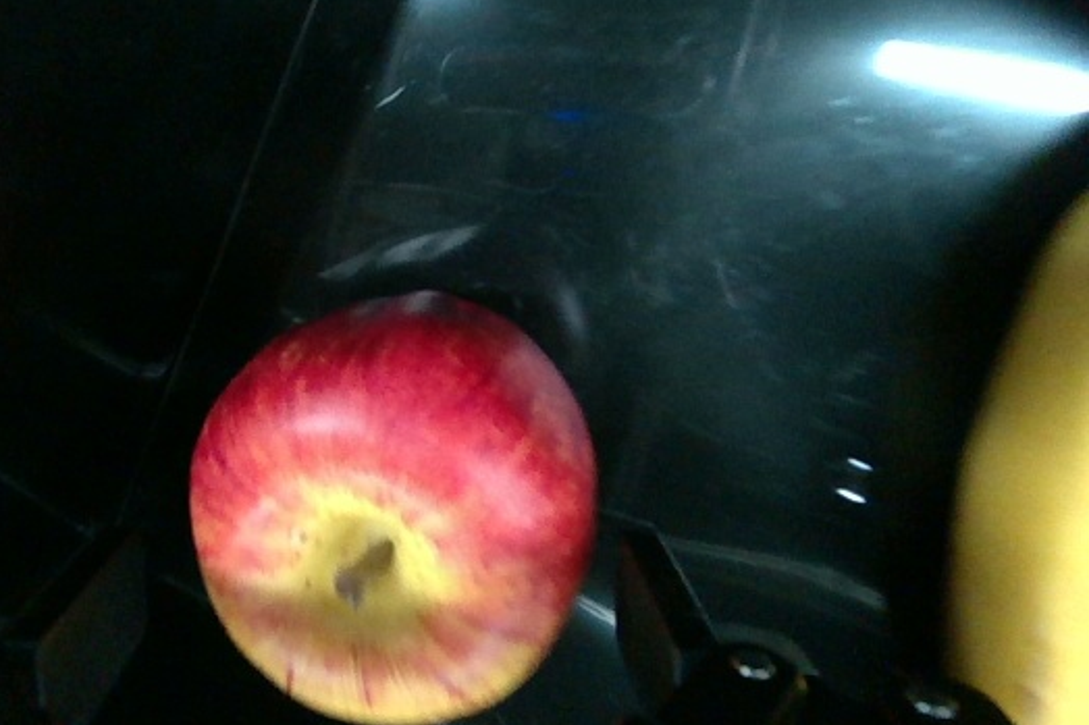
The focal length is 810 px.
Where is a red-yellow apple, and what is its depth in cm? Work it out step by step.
Pixel: (393, 512)
Endpoints: (345, 307), (448, 719)
Span in pixels = √((448 - 345)² + (719 - 307)²) = 425 px
Actual span ≈ 6.9 cm
Distance = focal length · actual span / span in pixels = 810 · 6.9 / 425 = 13.2 cm
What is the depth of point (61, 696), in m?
0.116
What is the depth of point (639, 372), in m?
0.178
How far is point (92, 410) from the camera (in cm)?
16.7
